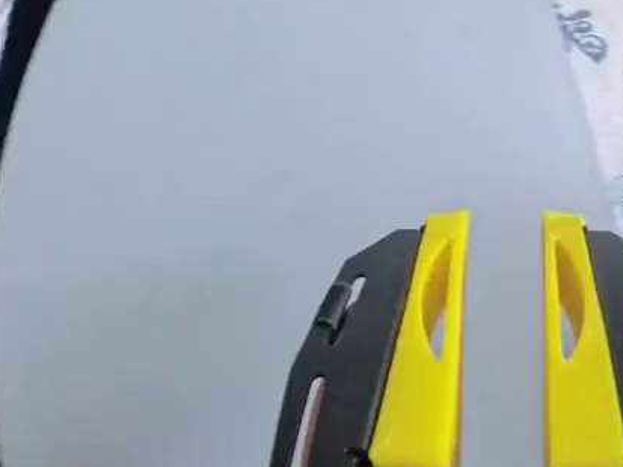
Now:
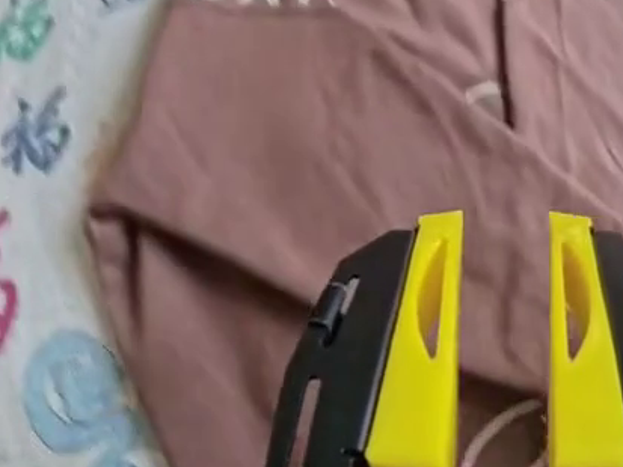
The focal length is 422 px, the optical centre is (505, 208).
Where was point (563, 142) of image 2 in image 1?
[338, 143]
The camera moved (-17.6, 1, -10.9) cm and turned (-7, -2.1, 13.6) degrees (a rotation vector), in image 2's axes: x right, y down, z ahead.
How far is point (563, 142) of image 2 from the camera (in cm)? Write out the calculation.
In image 1: (338, 143)
Lens distortion: too large to triangulate
Depth ≈ 39.6 cm
